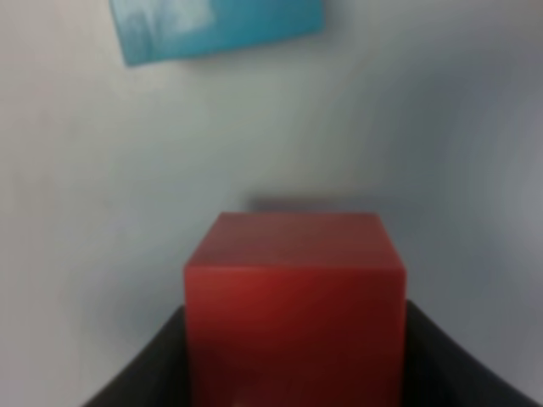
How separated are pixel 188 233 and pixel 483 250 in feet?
0.288

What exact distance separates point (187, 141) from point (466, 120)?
77 millimetres

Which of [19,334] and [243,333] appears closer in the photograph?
[243,333]

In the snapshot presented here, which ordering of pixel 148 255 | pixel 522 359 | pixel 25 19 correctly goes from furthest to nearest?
pixel 148 255, pixel 25 19, pixel 522 359

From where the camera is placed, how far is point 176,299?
0.510 feet

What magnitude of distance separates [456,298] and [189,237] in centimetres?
8.4

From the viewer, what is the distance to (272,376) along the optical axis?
0.353ft

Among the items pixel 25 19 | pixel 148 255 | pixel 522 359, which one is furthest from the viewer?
pixel 148 255

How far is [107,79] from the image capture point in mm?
134

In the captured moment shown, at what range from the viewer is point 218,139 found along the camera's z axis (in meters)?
0.143

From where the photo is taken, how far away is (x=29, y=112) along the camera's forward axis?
0.135 meters

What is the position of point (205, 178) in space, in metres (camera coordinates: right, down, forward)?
(-0.019, -0.007, 0.146)

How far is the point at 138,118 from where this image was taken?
0.452 feet

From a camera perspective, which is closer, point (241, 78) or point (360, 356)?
point (360, 356)

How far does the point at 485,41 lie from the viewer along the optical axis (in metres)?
0.138

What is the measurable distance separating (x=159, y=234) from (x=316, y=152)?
51 millimetres

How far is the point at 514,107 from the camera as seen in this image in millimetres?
144

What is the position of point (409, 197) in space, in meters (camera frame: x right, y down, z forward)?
(0.039, -0.002, 0.149)

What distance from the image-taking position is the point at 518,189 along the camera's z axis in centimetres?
15.1

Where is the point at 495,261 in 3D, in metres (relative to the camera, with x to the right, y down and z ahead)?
(0.067, 0.017, 0.157)

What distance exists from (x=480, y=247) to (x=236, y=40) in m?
0.097

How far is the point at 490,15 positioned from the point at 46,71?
4.53 inches

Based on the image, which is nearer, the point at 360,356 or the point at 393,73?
the point at 360,356
